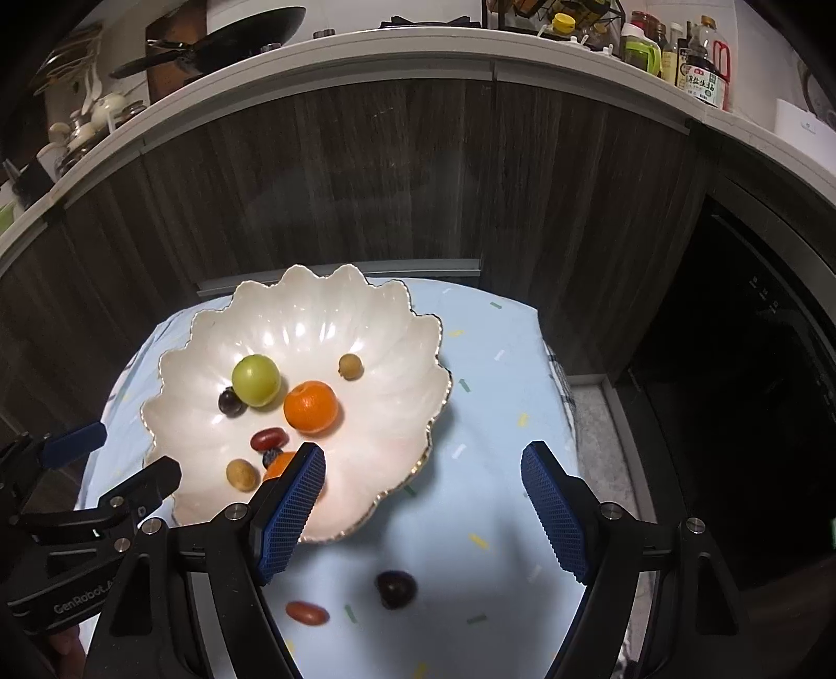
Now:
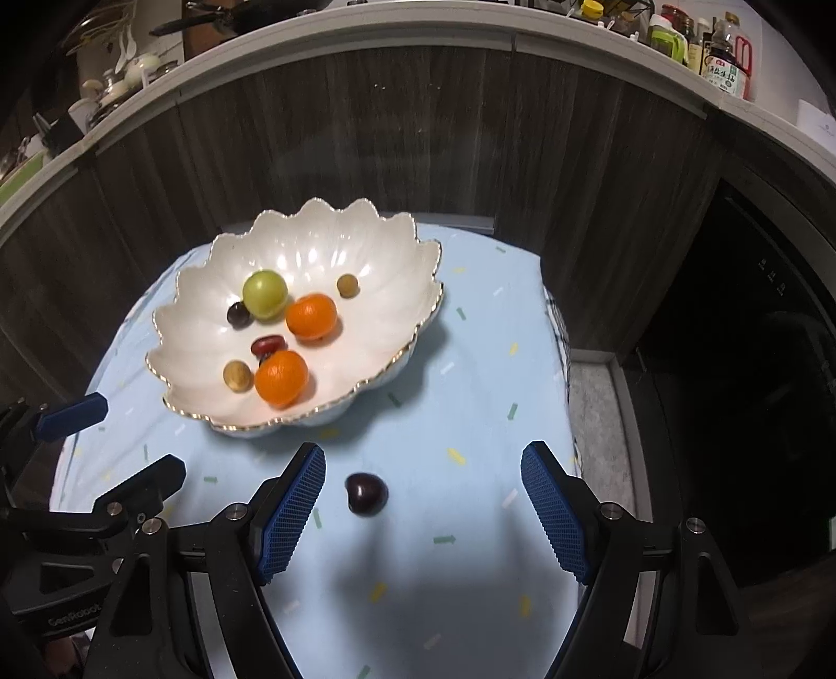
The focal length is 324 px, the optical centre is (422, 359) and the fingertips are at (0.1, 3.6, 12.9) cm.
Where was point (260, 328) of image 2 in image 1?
[256, 416]
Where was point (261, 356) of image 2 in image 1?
[263, 454]
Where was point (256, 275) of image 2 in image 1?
[245, 361]
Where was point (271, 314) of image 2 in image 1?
[266, 402]
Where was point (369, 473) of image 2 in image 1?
[396, 571]
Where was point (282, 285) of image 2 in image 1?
[274, 371]
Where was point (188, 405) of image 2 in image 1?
[194, 512]
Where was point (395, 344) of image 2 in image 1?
[403, 435]
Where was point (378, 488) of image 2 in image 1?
[409, 586]
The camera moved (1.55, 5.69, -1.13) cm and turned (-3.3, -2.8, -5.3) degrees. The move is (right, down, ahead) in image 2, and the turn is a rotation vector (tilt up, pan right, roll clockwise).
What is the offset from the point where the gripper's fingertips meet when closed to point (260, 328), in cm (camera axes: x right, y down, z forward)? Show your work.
In image 1: (256, 416)
Lens distortion: too large to triangulate
Estimated depth ≈ 30.4 cm
Right of the camera ≈ -16.8 cm
Down from the camera ≈ -3.3 cm
From the fingertips = (right, down, depth) - fingertips = (-16.8, -3.3, 30.4) - (0.1, 3.6, 12.9) = (-16.9, -6.9, 17.5) cm
Between the fingers? no
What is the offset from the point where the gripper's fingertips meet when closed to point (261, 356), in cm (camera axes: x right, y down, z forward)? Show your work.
In image 1: (263, 454)
Lens distortion: too large to triangulate
Estimated depth ≈ 27.1 cm
Right of the camera ≈ -14.8 cm
Down from the camera ≈ -0.3 cm
From the fingertips = (right, down, depth) - fingertips = (-14.8, -0.3, 27.1) - (0.1, 3.6, 12.9) = (-14.9, -3.9, 14.2) cm
Between the fingers? no
